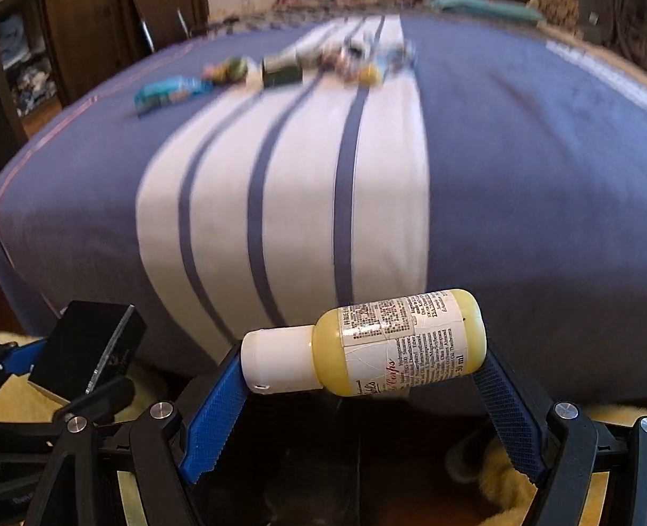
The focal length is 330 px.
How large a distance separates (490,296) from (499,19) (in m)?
1.607

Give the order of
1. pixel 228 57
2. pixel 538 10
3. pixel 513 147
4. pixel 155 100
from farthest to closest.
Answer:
pixel 538 10 > pixel 228 57 > pixel 155 100 > pixel 513 147

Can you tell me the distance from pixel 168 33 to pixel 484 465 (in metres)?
2.131

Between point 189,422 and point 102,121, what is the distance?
46.4 centimetres

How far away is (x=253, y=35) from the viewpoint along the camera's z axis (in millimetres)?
692

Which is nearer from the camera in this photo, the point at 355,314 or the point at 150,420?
the point at 150,420

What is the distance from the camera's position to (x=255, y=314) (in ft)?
0.747

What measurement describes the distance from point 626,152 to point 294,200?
0.901 feet

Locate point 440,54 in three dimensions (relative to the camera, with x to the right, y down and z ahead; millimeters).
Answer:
(154, -292, 368)

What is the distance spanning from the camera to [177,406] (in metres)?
0.077

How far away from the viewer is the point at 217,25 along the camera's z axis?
1.506 m

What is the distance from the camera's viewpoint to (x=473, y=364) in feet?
0.300

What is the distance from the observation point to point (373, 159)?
18.2 cm

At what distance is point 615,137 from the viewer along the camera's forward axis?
7.56 inches

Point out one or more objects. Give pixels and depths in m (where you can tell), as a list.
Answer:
- bed [575, 177]: 0.157 m
- small yellow lotion bottle [394, 341]: 0.093 m
- dark shoe [309, 495]

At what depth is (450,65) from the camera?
31.8 cm

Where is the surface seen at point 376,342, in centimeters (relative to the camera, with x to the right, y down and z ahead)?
(1.5, 2.3, 9.4)

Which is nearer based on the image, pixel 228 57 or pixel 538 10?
pixel 228 57
